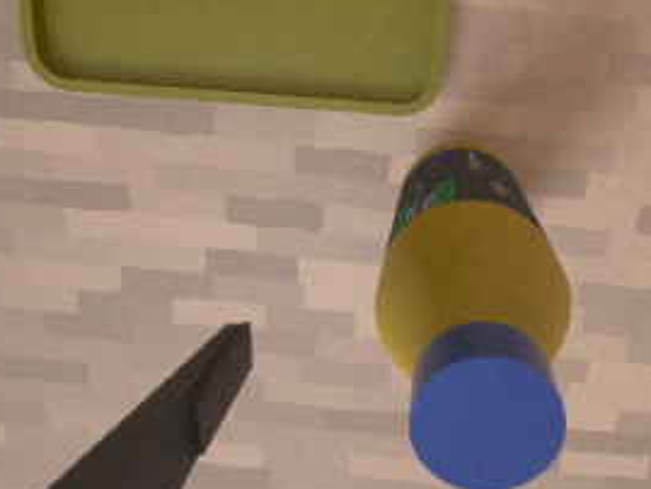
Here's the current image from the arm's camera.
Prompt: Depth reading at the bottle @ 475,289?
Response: 124 mm

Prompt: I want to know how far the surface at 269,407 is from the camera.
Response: 303 mm

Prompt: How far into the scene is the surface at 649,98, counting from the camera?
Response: 212 mm

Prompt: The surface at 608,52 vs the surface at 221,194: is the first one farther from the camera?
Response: no

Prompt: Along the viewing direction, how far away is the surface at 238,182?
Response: 262 mm

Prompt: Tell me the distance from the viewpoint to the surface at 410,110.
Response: 224 mm

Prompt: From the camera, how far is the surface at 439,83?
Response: 218 mm

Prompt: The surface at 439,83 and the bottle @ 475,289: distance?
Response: 121 mm

